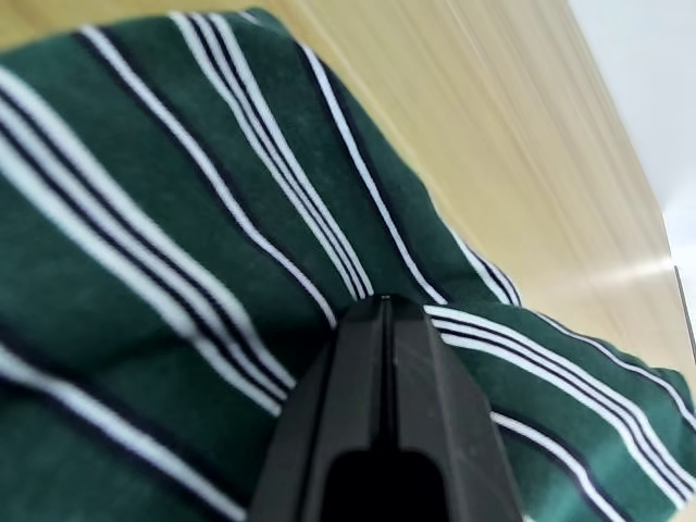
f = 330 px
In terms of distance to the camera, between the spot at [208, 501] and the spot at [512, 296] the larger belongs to the spot at [512, 296].
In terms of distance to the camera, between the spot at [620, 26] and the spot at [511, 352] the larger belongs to the spot at [620, 26].
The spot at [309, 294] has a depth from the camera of 0.089 m.
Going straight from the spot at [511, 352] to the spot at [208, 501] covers 0.090 m.
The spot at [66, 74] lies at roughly 0.078 m from the camera.
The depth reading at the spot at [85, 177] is 0.078 m.
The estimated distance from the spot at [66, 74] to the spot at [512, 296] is 0.149 m.
